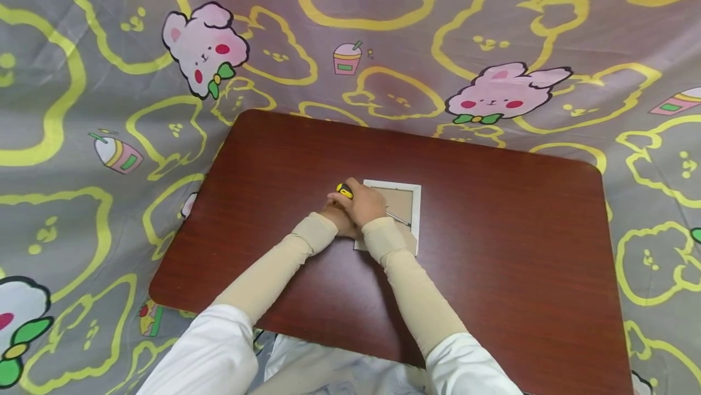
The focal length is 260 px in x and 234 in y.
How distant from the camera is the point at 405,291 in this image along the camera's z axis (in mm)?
421

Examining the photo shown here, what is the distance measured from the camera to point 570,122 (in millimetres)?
554

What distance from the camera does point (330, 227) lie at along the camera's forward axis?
0.498 m

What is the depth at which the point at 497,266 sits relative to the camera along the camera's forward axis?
1.886 feet

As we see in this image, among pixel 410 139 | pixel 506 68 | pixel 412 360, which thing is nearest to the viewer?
pixel 506 68

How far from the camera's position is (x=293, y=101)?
2.288 feet

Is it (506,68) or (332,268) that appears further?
(332,268)

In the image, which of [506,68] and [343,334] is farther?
[343,334]

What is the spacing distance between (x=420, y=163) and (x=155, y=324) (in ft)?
2.544

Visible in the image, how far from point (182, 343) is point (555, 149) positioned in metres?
0.884

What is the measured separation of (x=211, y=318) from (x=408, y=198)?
0.467m

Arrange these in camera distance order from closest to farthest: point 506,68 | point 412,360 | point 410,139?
point 506,68, point 412,360, point 410,139

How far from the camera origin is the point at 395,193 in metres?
0.631

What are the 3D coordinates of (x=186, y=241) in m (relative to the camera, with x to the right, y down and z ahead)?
(-0.383, 0.114, 0.600)

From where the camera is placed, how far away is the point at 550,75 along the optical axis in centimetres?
46.1

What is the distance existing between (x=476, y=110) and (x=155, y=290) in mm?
832

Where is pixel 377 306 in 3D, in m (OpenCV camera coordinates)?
(0.058, 0.258, 0.551)

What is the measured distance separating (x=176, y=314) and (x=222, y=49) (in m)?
0.699

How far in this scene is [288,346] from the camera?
54.2 cm

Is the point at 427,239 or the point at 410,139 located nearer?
the point at 427,239

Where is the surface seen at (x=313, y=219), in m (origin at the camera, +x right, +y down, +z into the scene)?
(-0.073, 0.048, 0.503)

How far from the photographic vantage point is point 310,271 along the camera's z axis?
58.1 centimetres

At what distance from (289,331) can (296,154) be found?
0.480 m
